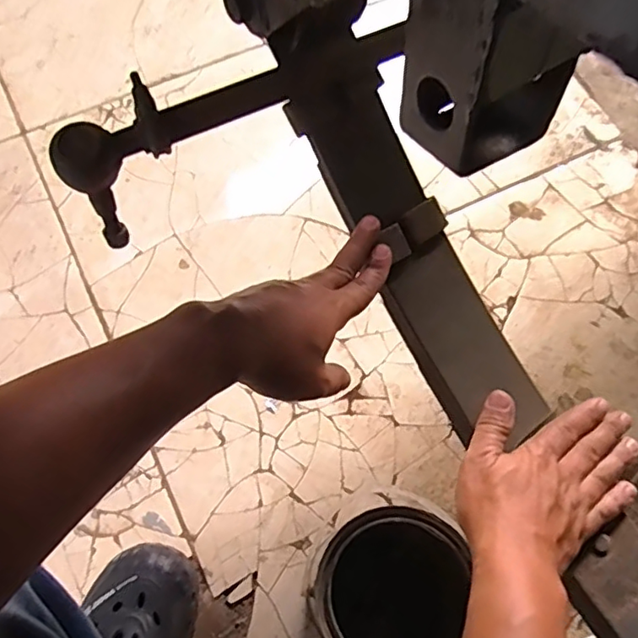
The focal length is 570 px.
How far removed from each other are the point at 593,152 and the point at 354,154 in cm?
59.8

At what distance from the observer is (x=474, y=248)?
81.0 cm

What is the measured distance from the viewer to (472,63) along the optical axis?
242 millimetres

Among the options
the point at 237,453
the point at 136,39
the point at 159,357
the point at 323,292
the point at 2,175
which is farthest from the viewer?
the point at 136,39

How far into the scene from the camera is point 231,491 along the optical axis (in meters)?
0.661

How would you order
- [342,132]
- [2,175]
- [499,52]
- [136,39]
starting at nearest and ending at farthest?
[499,52]
[342,132]
[2,175]
[136,39]

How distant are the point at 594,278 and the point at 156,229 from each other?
23.73 inches

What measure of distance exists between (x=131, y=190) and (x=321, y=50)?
1.631 feet

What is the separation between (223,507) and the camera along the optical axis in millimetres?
653

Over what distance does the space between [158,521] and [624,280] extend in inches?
26.78

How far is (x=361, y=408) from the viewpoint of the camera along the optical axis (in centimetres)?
71.3

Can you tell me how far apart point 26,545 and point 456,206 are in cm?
73.0

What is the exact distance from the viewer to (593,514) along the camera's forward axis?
0.409 meters

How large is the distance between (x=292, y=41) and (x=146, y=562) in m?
0.508

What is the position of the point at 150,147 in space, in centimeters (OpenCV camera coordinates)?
(-10.9, -11.0, 36.5)

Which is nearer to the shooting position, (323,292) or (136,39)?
(323,292)

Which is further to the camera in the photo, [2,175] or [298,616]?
[2,175]

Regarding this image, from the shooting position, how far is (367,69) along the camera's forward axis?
0.414 meters

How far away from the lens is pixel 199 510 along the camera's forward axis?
64.9 centimetres

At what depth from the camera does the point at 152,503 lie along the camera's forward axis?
0.649 m

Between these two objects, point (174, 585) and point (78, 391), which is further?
point (174, 585)

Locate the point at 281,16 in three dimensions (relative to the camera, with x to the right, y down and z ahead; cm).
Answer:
(-2.3, -18.2, 35.4)

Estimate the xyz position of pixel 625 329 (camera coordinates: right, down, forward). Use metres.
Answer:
(0.400, 0.016, 0.768)
